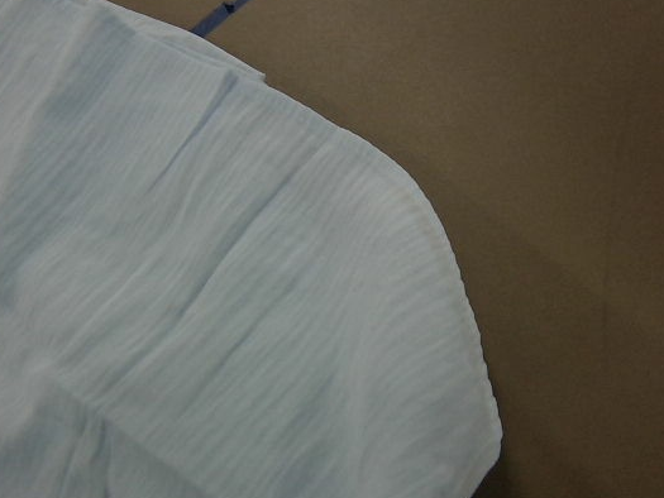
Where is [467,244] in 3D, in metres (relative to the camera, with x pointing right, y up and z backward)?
(0.054, 0.002, -0.236)

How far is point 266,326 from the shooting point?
240 millimetres

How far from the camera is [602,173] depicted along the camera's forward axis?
23.1 cm

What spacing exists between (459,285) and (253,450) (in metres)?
0.10

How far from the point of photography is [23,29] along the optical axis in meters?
0.34

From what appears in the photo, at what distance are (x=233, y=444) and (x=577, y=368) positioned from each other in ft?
0.43

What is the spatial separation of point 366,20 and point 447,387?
181 mm

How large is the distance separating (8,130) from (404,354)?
25.3cm

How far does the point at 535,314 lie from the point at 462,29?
13.3 centimetres

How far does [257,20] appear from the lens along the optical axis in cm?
29.9

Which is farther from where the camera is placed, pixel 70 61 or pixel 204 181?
pixel 70 61

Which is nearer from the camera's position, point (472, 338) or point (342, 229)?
point (472, 338)

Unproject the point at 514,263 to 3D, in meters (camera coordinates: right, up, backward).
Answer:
(0.070, -0.006, -0.229)

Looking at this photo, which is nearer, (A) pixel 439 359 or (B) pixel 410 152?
(A) pixel 439 359

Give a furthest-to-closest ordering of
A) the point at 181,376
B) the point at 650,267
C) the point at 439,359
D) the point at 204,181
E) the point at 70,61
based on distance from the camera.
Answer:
1. the point at 70,61
2. the point at 204,181
3. the point at 181,376
4. the point at 650,267
5. the point at 439,359

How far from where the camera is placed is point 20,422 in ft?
0.83

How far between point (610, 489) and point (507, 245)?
0.09m

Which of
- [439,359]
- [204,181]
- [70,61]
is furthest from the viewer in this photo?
[70,61]

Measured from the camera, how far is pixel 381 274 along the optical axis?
220 millimetres

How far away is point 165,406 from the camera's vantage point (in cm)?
23.7

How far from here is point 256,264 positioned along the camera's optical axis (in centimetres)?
24.9

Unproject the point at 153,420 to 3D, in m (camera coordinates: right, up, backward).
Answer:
(-0.073, -0.071, -0.237)

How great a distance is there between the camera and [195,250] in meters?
0.26
